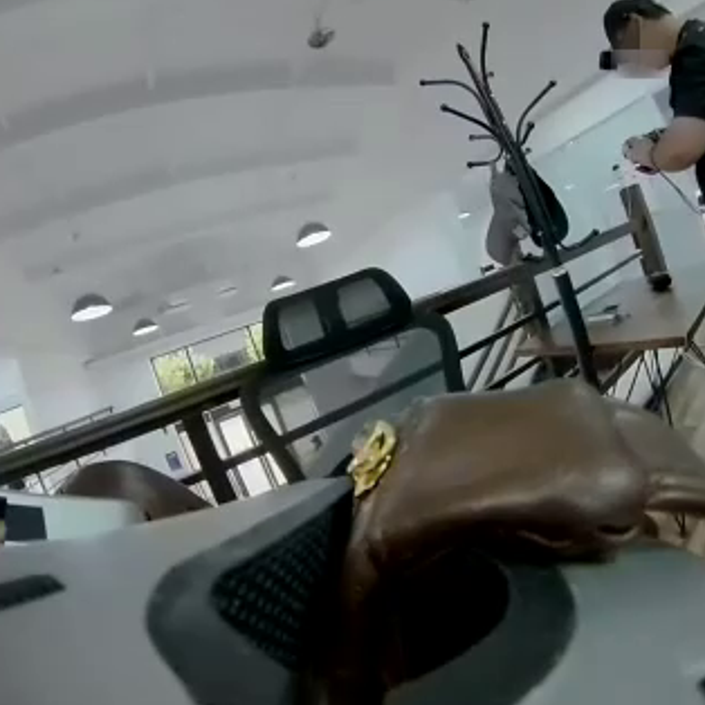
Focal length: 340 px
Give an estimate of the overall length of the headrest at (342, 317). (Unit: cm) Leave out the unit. 34.6
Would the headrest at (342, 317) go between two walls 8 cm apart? No
